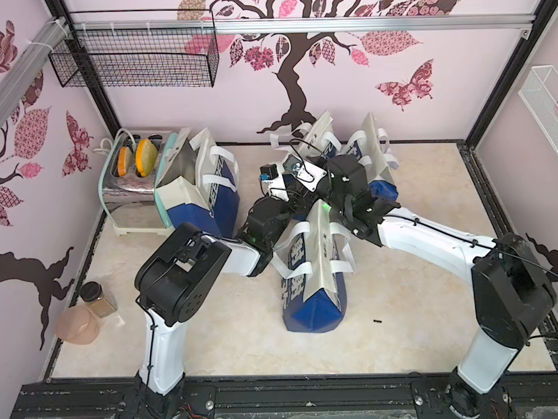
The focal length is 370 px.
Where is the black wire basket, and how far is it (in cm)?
(111, 49), 96.1 cm
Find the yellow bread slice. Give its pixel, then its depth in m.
(146, 152), 0.949 m
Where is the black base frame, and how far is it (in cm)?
(546, 418), 73.5 cm
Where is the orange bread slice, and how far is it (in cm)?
(125, 158), 92.7 cm
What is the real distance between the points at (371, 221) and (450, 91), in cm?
70.1
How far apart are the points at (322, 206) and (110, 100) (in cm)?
77.8
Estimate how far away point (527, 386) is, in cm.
78.0
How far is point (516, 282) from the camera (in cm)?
51.1
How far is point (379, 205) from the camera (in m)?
0.67
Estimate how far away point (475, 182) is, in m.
1.15
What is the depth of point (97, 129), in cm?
112.2
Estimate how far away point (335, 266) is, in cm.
70.5
